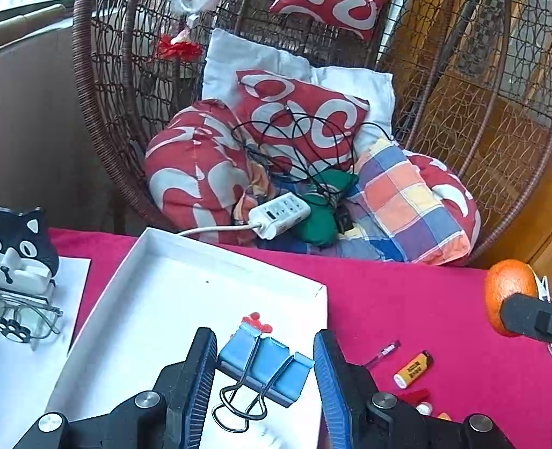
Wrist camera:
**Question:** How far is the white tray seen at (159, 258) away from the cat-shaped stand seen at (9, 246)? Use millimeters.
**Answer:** 204 mm

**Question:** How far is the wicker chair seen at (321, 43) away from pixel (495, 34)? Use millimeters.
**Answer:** 586 mm

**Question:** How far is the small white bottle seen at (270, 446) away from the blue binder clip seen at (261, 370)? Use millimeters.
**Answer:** 211 mm

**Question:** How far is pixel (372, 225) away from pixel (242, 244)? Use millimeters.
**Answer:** 319 mm

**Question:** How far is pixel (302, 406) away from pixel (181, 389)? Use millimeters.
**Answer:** 300 mm

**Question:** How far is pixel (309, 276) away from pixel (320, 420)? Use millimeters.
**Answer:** 239 mm

